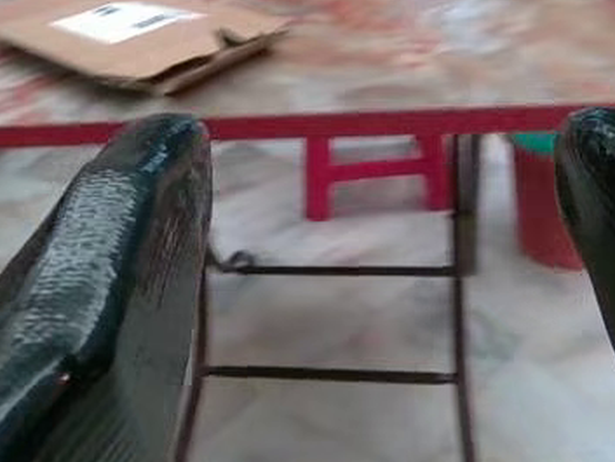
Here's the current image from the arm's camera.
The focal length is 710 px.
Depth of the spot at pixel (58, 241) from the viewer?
6.4cm

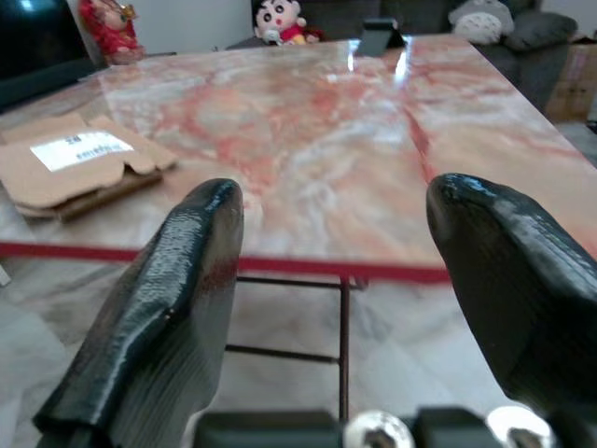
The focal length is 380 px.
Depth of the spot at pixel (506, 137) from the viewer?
37.7cm

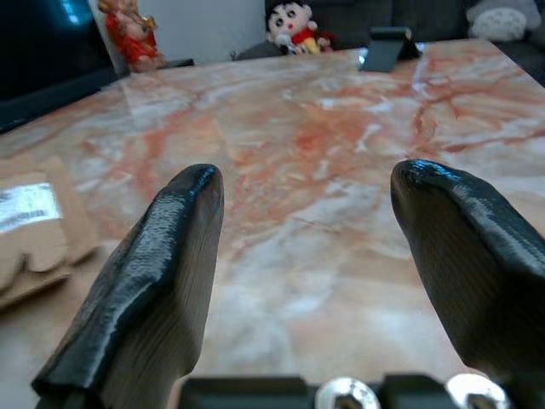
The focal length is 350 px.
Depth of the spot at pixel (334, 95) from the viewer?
51.5cm

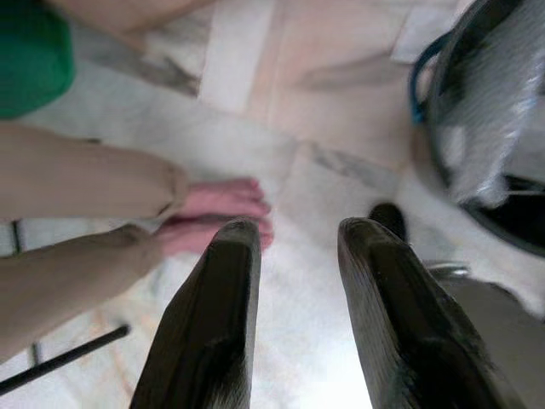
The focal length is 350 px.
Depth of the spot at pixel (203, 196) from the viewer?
63.2cm

